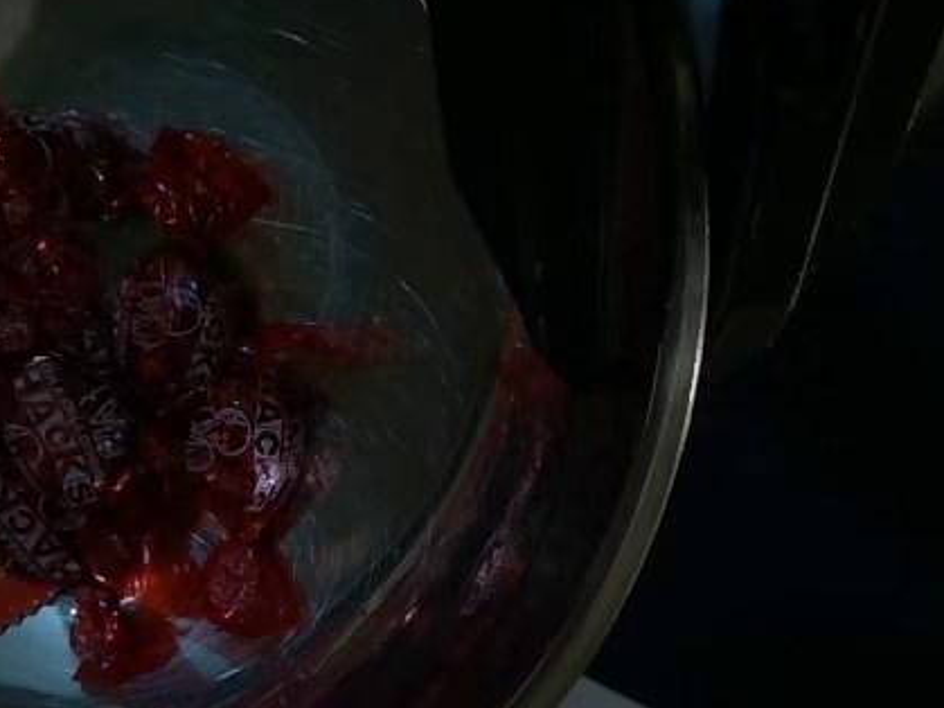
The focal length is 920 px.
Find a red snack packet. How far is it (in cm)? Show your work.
Position in the image: (203, 190)
Opposite edges: (151, 150), (244, 222)
Size in pixels = √((244 − 151)² + (222 − 150)²) = 118 px
True size ≈ 1.7 cm
Depth = focal length × true size ÷ size in pixels = 920 × 1.7 ÷ 118 = 13.3 cm
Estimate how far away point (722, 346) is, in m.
0.076
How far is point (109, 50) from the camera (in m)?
0.141
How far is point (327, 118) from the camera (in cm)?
13.5
